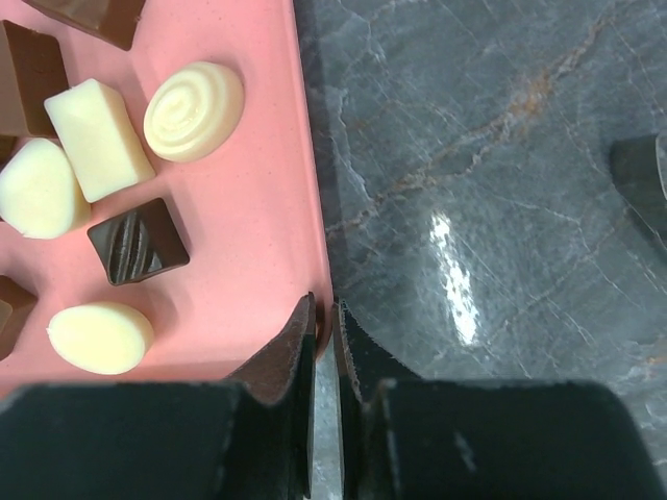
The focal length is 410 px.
Q1. I'd like the distance from the camera to point (102, 360).
A1. 15 cm from the camera.

Q2. Depth reading at point (79, 92)?
A2. 13 cm.

Q3. depth from camera for point (172, 222)
A3. The camera is 15 cm from point (172, 222).

Q4. Given 7.6 cm, is point (77, 351) nearer the camera than that?
A4. no

Q5. Estimate the distance from the camera to point (254, 30).
A5. Close to 14 cm.

